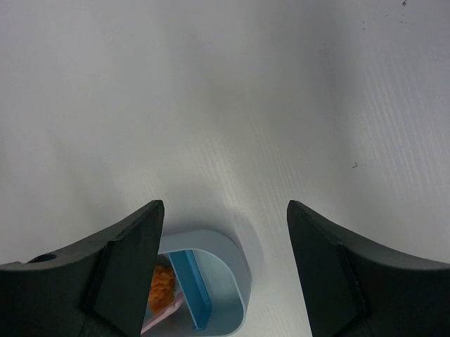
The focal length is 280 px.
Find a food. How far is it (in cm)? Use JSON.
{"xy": [162, 295], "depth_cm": 28.9}
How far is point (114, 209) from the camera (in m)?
0.305
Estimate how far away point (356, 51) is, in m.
0.205
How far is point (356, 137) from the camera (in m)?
0.222
